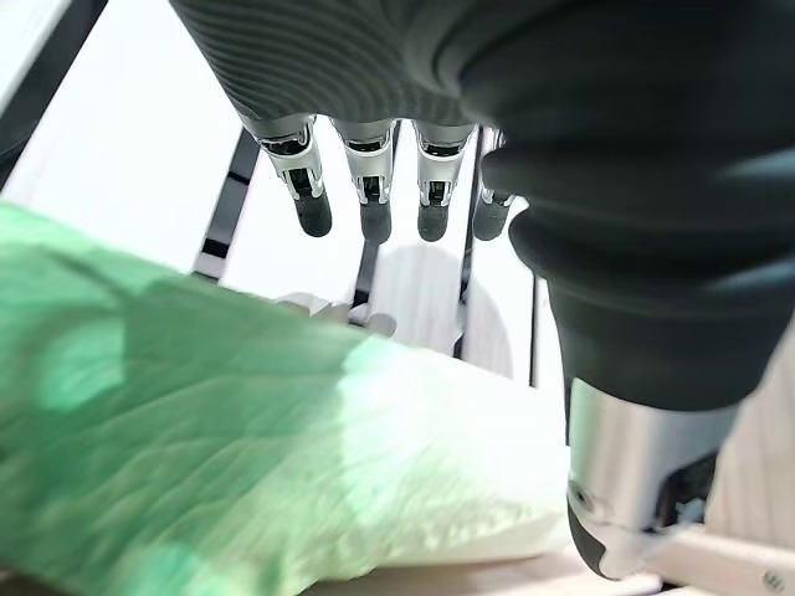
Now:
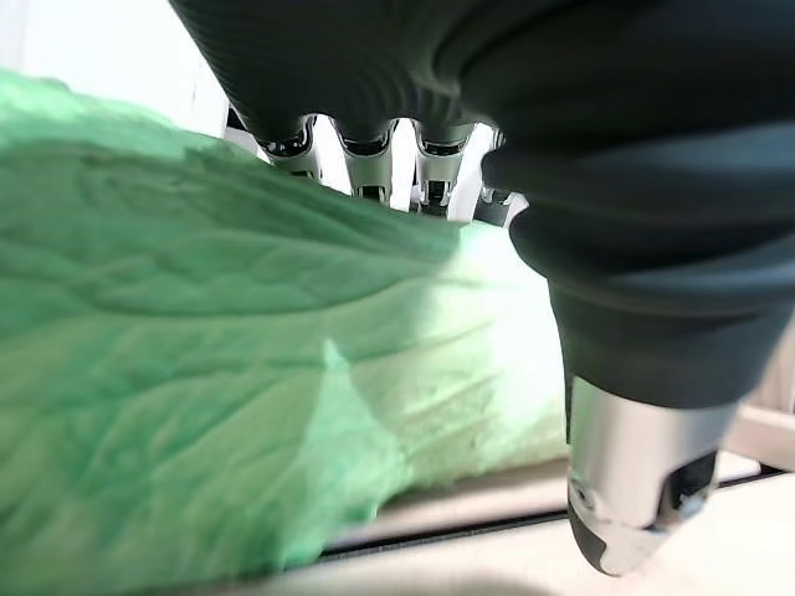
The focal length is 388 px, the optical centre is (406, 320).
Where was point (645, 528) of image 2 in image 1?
on the gripper
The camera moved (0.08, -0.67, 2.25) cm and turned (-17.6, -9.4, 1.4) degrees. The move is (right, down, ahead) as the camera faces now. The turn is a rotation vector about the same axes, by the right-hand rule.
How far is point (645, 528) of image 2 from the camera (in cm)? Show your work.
Same point in image 1: it moves with the camera, so can't triangulate
Estimated depth ~ 8.1 cm
